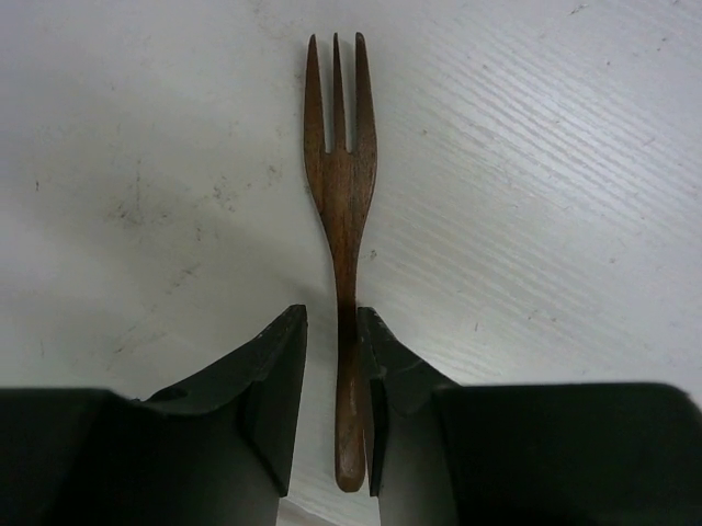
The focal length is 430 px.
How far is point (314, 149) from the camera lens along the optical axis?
140 mm

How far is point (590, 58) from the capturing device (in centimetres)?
13.5

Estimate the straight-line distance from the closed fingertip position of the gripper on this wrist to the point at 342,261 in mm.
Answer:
19

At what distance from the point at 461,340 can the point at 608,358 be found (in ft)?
0.188

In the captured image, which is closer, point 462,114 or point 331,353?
point 462,114

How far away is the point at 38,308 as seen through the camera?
15.7 centimetres

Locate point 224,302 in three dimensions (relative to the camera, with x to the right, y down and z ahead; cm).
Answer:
(-4.7, 1.2, 15.6)

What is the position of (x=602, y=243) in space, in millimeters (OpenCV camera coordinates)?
(88, -9, 150)

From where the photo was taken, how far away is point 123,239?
15.0cm

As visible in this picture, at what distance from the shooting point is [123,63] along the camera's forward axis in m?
0.136

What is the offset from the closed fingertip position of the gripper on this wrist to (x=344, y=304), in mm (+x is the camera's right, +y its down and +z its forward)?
(3, -4, 5)

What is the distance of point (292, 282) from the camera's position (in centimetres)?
15.4

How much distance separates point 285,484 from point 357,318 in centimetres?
5.6

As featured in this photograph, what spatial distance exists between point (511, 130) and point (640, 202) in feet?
0.171

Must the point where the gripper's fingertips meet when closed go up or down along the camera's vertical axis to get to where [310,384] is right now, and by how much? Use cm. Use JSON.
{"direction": "down", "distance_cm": 2.8}

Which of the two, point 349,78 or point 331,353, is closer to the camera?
point 349,78

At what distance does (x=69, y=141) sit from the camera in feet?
0.466

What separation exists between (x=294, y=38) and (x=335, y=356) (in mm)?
110

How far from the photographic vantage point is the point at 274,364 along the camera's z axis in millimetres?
92

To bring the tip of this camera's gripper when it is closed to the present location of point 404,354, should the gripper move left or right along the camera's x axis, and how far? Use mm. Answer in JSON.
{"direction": "right", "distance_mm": 17}

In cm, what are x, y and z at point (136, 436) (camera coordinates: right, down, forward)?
(-1.9, 1.5, 3.7)

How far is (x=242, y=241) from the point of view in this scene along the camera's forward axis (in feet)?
0.494

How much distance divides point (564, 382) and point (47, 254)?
197 millimetres

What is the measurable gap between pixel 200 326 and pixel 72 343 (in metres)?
0.050
